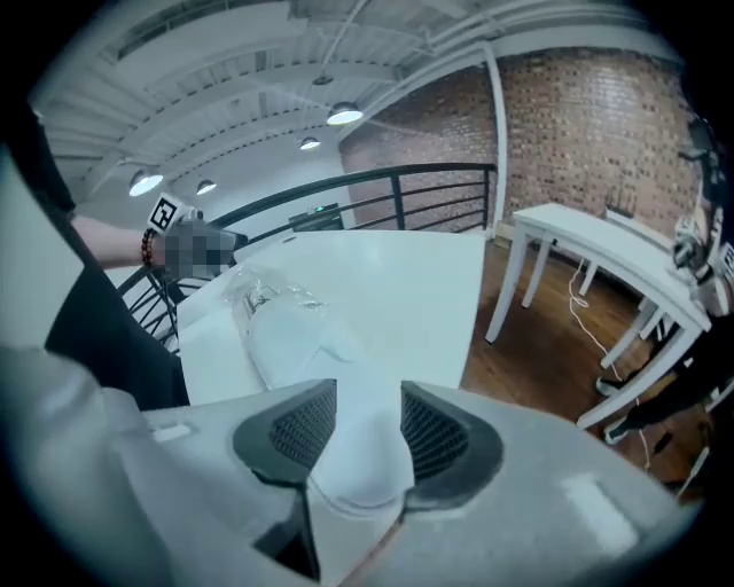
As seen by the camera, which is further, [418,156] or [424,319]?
[418,156]

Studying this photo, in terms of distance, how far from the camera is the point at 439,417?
6.8 centimetres

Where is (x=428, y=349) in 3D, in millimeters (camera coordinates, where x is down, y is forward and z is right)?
(59, 181, 66)

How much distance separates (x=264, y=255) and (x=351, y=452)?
684 millimetres

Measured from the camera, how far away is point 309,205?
4743 millimetres

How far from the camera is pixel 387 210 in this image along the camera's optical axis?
12.954ft

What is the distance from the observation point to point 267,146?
3330mm

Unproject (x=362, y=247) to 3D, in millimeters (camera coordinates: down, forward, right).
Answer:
(-127, 447, -15)

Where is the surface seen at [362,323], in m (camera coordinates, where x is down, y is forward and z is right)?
(0.039, 0.232, -0.008)

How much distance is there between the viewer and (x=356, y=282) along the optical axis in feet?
1.045

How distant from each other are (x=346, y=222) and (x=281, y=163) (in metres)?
2.830

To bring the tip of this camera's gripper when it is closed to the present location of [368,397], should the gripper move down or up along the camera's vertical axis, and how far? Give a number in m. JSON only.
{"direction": "down", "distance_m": 0.044}

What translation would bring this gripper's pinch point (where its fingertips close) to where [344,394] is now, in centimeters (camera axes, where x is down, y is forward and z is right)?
(4.5, 4.9, -1.7)

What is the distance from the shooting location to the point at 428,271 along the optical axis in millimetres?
302

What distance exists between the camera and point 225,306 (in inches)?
13.81

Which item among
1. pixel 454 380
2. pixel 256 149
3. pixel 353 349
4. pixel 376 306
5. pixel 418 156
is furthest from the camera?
pixel 256 149

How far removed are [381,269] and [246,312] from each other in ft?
0.929

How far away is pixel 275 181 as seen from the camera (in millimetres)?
3953

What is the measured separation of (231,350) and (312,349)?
6.08 inches

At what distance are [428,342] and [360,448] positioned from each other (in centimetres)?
12.8

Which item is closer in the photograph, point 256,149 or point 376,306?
point 376,306

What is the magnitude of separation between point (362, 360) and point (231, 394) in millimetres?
177

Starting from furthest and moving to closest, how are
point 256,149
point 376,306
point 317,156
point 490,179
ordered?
point 317,156, point 256,149, point 490,179, point 376,306

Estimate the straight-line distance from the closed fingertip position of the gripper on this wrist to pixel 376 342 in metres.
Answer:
0.098

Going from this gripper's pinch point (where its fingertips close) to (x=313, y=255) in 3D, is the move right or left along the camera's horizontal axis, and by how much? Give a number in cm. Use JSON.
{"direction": "left", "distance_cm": 15.0}

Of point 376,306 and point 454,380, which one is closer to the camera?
point 454,380

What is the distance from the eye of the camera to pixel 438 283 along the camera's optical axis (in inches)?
10.60
